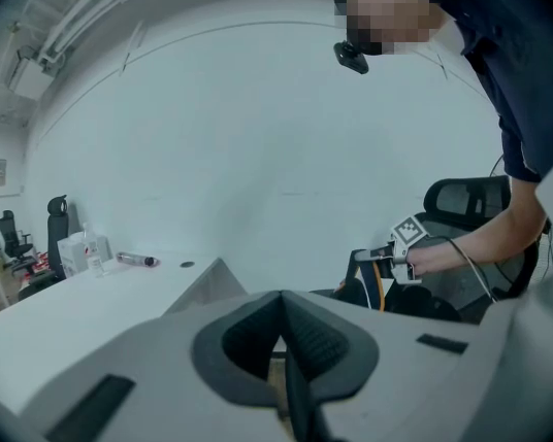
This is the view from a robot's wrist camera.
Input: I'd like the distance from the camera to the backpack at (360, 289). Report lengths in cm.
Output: about 41 cm
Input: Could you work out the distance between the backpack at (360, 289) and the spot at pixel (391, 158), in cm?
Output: about 67 cm
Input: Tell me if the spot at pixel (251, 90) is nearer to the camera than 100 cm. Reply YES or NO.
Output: YES
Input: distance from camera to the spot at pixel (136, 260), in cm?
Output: about 58 cm
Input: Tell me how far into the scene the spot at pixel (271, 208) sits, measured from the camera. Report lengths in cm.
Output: about 71 cm
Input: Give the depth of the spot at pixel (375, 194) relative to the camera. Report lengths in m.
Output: about 0.69 m
